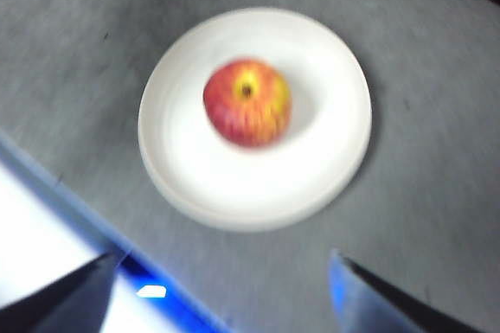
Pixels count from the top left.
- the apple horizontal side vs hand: right
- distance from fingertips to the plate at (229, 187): 21.7 centimeters
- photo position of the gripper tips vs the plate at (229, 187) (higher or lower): lower
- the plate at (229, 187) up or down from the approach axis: down
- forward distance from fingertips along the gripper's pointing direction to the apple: 18.4 centimeters
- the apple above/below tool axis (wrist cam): 2.9 centimeters up
